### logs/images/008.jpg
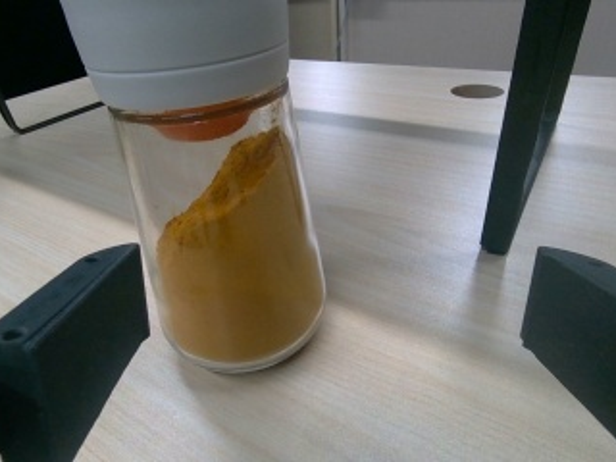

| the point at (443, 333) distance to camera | 166mm |
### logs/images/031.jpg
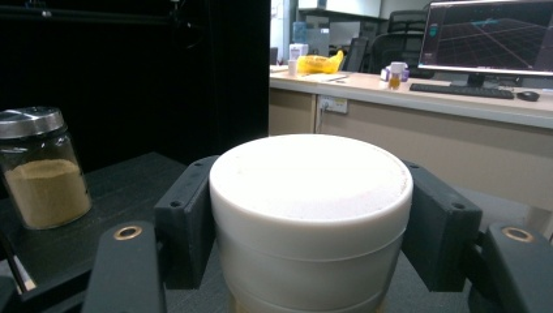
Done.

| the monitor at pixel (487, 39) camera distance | 1418mm |
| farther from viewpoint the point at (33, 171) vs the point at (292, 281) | the point at (33, 171) |
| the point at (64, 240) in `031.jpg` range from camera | 248mm |
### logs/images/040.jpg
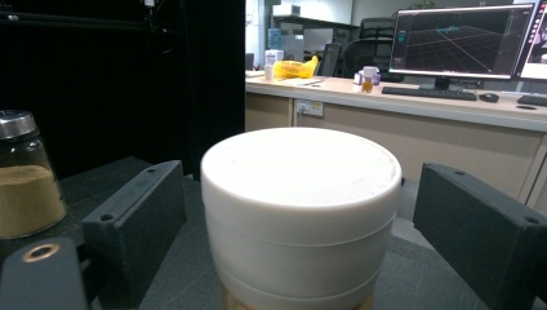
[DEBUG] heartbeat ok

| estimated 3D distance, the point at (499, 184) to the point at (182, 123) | 1584mm |
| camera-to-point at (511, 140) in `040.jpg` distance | 1141mm |
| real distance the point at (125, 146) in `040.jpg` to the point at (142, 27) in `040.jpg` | 556mm |
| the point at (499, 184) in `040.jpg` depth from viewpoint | 1215mm |
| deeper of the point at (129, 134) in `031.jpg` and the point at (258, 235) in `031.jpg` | the point at (129, 134) in `031.jpg` |
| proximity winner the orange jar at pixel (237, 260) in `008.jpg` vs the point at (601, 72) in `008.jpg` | the orange jar at pixel (237, 260) in `008.jpg` |
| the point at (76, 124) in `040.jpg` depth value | 1163mm |
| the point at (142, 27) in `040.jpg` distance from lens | 1255mm |
